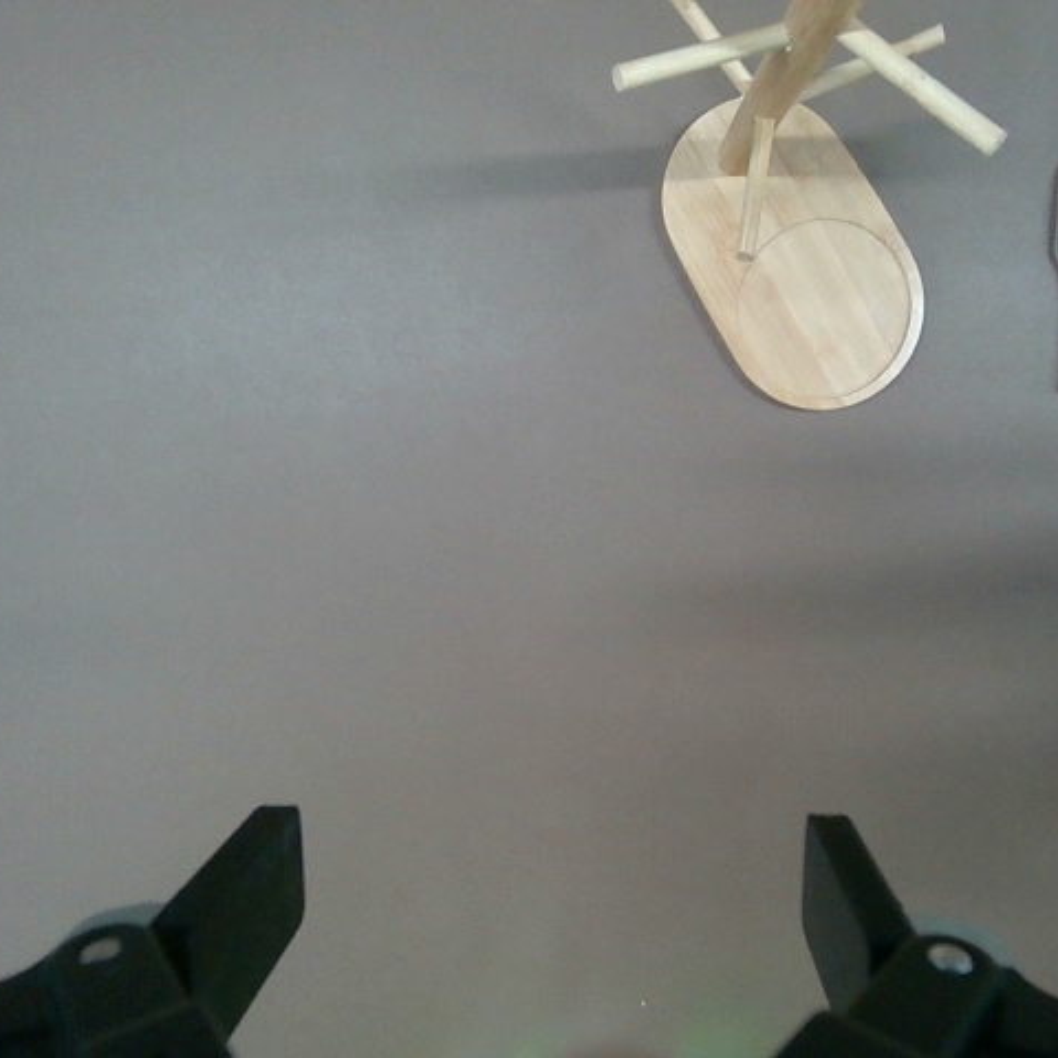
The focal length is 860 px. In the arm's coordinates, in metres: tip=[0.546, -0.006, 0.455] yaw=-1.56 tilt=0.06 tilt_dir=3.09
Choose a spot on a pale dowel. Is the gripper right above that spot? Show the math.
Pale dowel: pixel (713, 54)
Going straight down, the gripper lands at: (597, 531)
Gap right in the image ~ 0.054 m
Gap up in the image ~ 0.225 m
Image right, in the arm's axes = (cos(yaw), sin(yaw)) = (cos(-1.56), sin(-1.56)) = (0.011, -1.000)
Image up, in the arm's axes = (-sin(yaw), cos(yaw)) = (1.000, 0.011)
Move = gap right * image right + gap up * image up = 0.054 * (0.011, -1.000) + 0.225 * (1.000, 0.011) = (0.226, -0.052) m
Goal = tip + move = (0.546, -0.006) + (0.226, -0.052) = (0.772, -0.058) m
Distance to move = sqrt(0.226**2 + (-0.052)**2) = 0.232 m
Lined up (within 0.02 m)? 0.232 >= 0.02, so no
